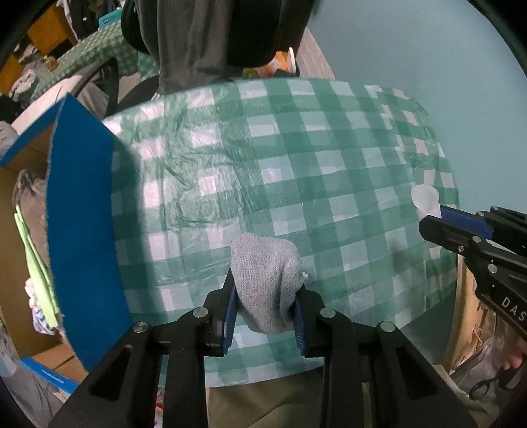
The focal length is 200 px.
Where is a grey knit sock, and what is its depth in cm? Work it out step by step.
Pixel: (264, 265)
Endpoints: (235, 283), (302, 283)
Size in pixels = 302 - 235 = 67 px
Actual size ≈ 3.4 cm
Depth = focal length · actual size / size in pixels = 200 · 3.4 / 67 = 10.1 cm
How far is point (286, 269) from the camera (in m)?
0.099
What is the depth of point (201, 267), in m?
0.204
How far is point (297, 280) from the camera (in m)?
0.098
